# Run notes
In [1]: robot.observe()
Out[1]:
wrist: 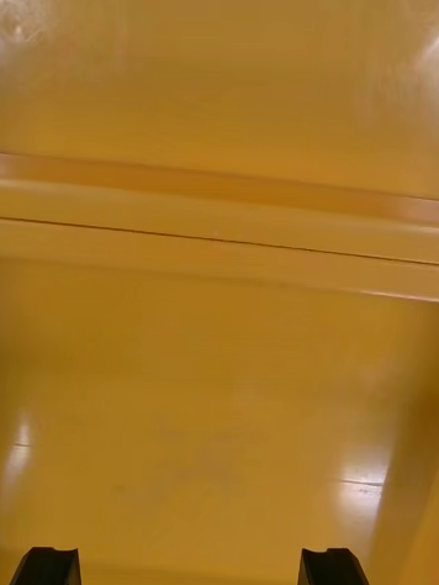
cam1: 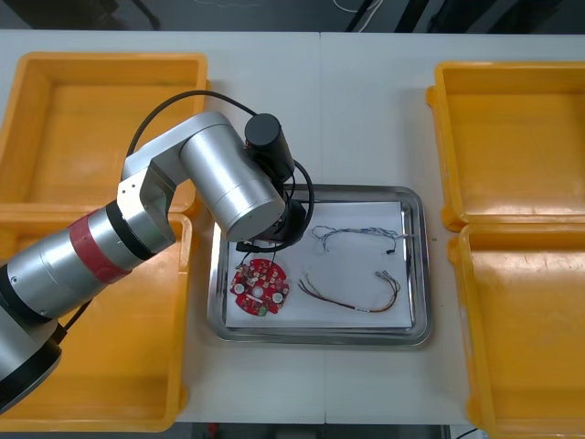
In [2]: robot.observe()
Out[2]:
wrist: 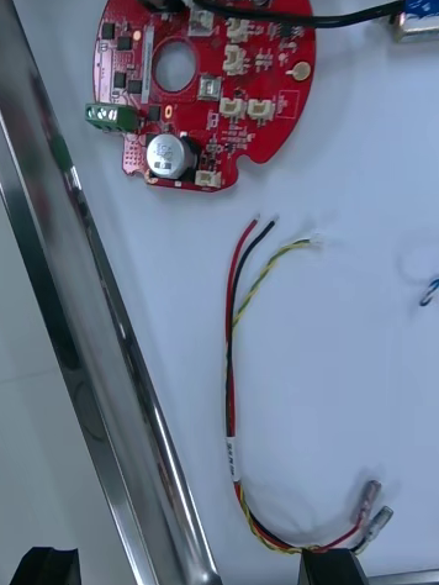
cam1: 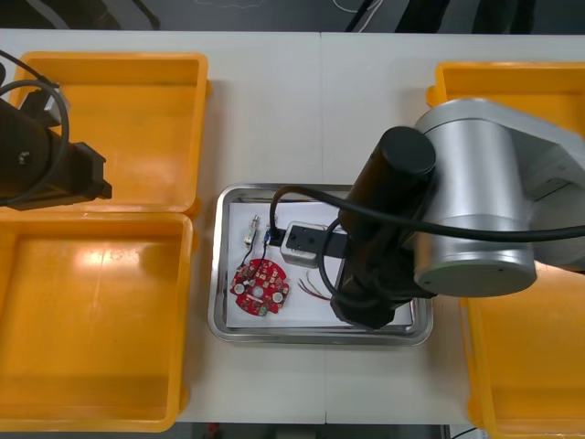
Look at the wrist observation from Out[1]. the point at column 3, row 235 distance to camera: 7.4 in
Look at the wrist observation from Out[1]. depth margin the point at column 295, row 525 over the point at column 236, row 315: 1.8 in
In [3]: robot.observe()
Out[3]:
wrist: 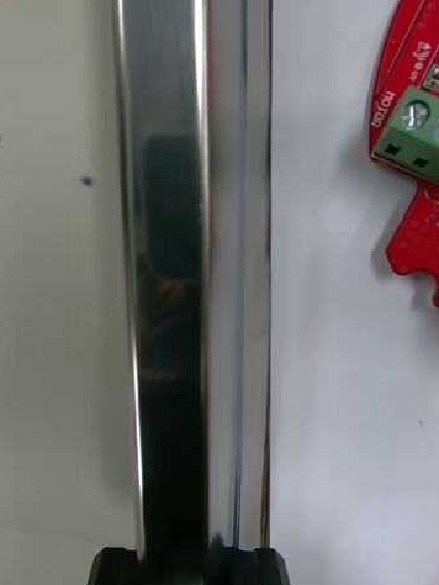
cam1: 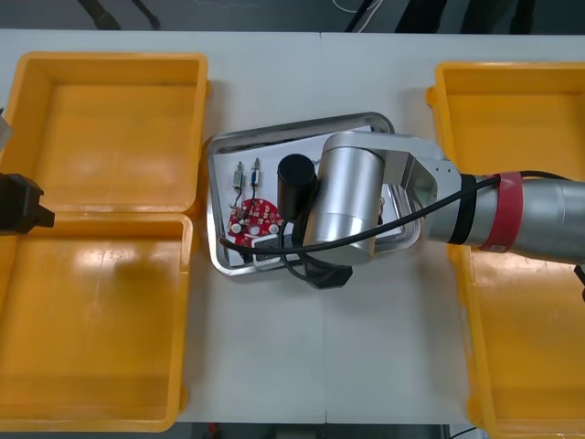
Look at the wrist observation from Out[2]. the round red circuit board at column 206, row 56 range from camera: 7.5 in
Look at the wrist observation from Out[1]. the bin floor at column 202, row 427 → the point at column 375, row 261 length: 6.0 in
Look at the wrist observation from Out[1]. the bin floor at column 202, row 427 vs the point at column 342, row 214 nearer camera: The point at column 342, row 214
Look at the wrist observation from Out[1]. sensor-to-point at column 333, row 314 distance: 10.6 in
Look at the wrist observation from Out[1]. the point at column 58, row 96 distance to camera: 9.2 in
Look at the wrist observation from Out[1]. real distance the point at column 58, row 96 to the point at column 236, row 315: 5.5 in
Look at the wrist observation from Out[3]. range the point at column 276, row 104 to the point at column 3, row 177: 2.1 in
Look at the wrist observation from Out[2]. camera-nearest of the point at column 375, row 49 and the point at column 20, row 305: The point at column 375, row 49
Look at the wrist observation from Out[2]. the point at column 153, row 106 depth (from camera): 7.9 in
